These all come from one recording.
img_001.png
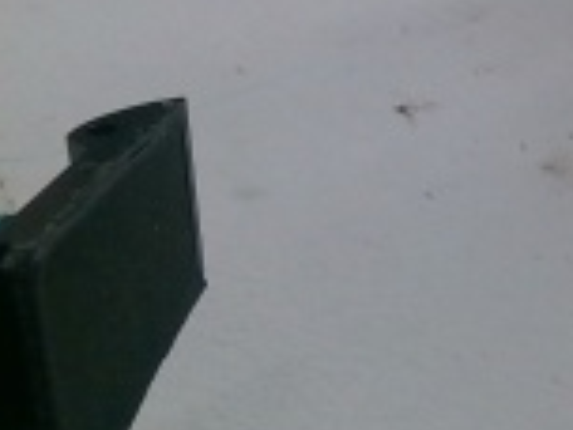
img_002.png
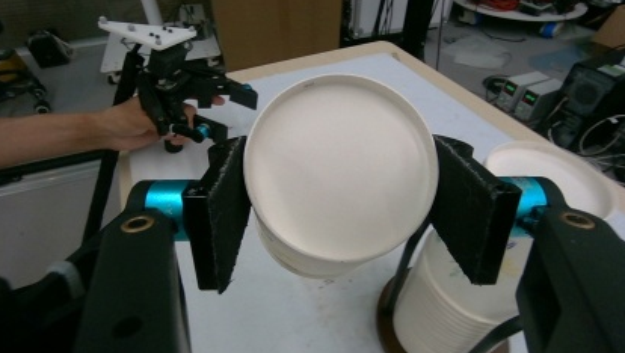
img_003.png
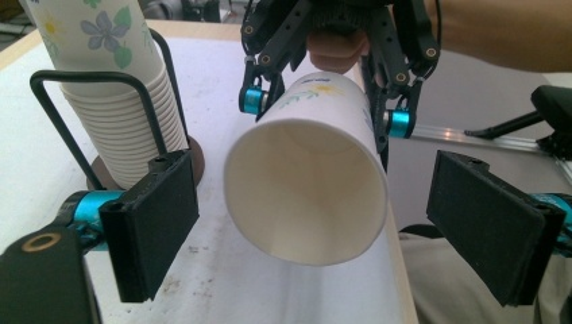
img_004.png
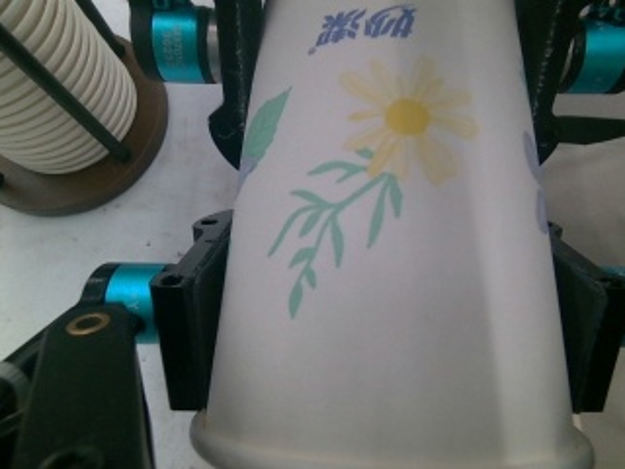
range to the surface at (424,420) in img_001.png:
160 millimetres
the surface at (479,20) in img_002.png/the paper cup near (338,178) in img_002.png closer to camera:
The paper cup near (338,178) in img_002.png
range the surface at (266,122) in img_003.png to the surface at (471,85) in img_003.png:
1889 millimetres
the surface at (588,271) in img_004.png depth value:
70 millimetres
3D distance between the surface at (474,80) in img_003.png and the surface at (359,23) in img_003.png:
1860 millimetres
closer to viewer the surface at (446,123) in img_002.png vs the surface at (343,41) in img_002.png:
The surface at (446,123) in img_002.png
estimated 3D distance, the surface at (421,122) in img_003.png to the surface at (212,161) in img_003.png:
1302 millimetres
